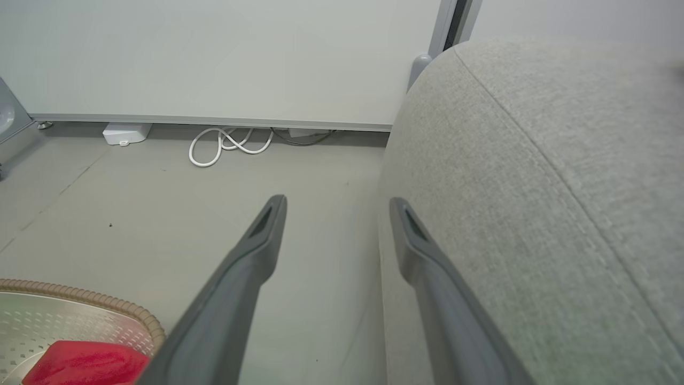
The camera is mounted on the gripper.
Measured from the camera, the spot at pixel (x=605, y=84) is 14 centimeters away.
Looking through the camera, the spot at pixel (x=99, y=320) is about 26 centimeters away.
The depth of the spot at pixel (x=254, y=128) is 73 centimeters.
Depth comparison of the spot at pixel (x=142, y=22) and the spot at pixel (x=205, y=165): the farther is the spot at pixel (x=205, y=165).
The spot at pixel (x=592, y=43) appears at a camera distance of 20 centimeters.
